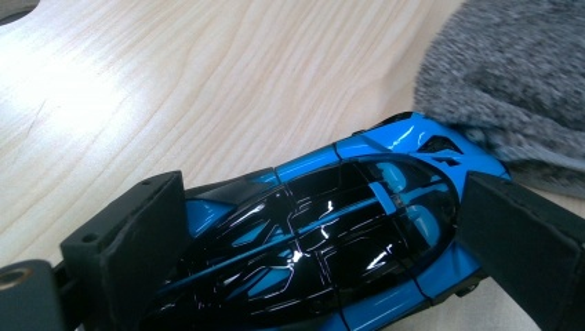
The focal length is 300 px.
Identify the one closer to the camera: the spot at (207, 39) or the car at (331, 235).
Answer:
car at (331, 235)
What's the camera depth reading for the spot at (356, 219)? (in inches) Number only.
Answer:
3
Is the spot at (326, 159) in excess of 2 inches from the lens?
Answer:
yes
